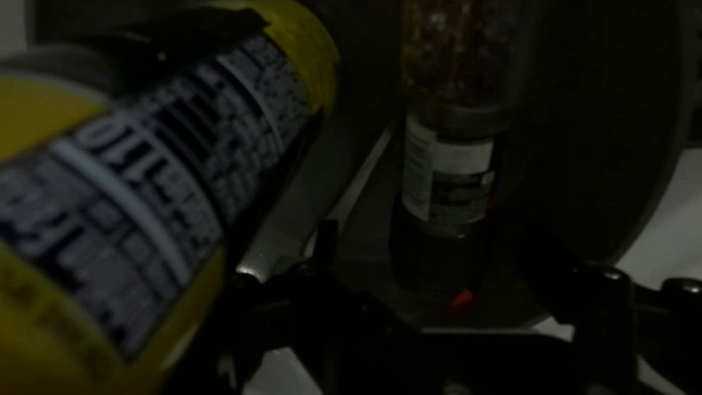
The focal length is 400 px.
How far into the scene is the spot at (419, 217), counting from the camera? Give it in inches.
5.9 inches.
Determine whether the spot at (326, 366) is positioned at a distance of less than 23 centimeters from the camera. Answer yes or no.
Yes.
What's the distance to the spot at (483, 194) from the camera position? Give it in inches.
5.5 inches.
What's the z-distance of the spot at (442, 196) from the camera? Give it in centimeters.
14.0 centimeters.
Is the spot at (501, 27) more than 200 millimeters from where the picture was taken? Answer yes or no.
No.
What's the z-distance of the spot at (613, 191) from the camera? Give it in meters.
0.136 meters.
